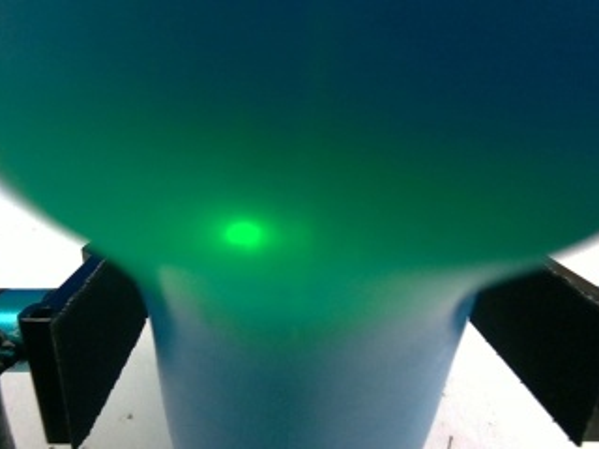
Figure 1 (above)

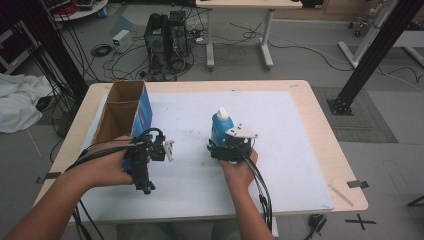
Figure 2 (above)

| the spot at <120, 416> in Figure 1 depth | 14.2 cm |
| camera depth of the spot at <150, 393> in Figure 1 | 14.9 cm |
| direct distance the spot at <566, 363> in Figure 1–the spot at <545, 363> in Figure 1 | 0.5 cm |
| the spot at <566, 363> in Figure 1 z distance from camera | 7.5 cm |
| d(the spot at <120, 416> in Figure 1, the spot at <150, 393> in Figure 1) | 1.3 cm |
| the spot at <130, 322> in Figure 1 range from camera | 8.8 cm |
